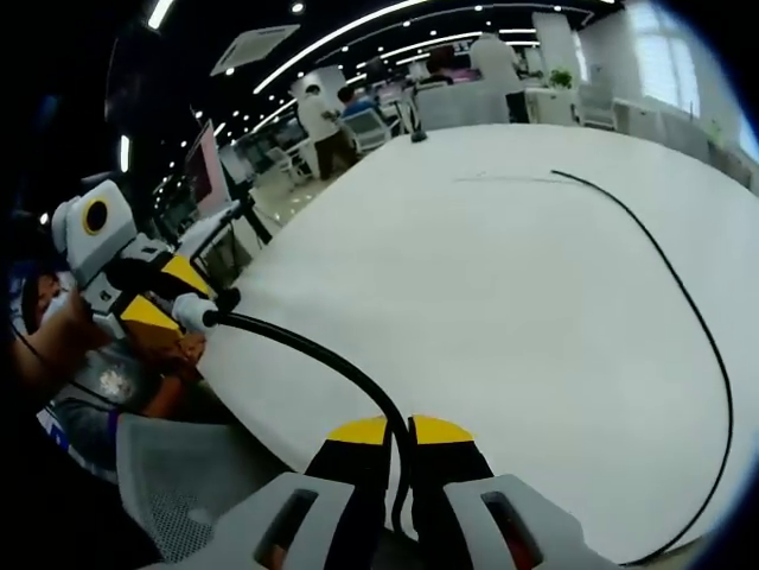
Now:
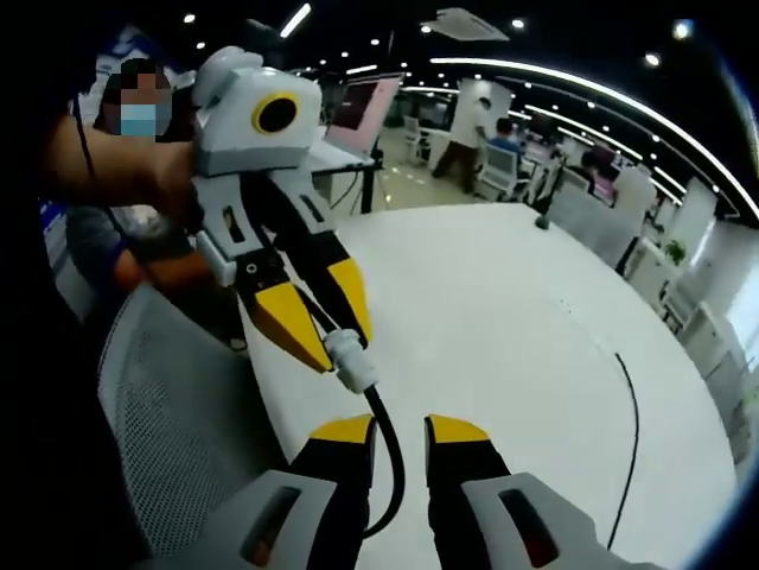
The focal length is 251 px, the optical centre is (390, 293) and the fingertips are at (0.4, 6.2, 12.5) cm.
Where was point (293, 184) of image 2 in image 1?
[136, 248]
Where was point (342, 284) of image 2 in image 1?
[174, 272]
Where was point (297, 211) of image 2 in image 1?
[139, 259]
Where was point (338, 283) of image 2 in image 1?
[172, 273]
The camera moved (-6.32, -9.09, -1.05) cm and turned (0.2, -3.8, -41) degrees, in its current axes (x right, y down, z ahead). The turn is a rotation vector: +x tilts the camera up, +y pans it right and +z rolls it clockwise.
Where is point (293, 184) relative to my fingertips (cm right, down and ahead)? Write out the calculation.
Same point in image 1: (136, 248)
Lens distortion: too large to triangulate
Estimated depth ≈ 14.4 cm
Right of the camera ≈ -6.3 cm
Down from the camera ≈ -7.1 cm
From the fingertips = (right, down, depth) − fingertips = (-6.3, -7.1, 14.4) − (0.4, 6.2, 12.5) = (-6.7, -13.3, 1.9) cm
Would closing now pinch that exact spot? no
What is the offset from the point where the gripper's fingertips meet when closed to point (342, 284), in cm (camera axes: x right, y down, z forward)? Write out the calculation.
Same point in image 1: (174, 272)
Lens distortion: too large to triangulate
Estimated depth ≈ 14.0 cm
Right of the camera = (x − centre x) × depth ÷ focal length = (342 − 390) × 14.0 ÷ 251 = -2.7 cm
Down from the camera = (y − centre y) × depth ÷ focal length = (284 − 293) × 14.0 ÷ 251 = -0.5 cm
From the fingertips = (right, down, depth) − fingertips = (-2.7, -0.5, 14.0) − (0.4, 6.2, 12.5) = (-3.1, -6.7, 1.5) cm
Would closing now pinch that exact spot? no
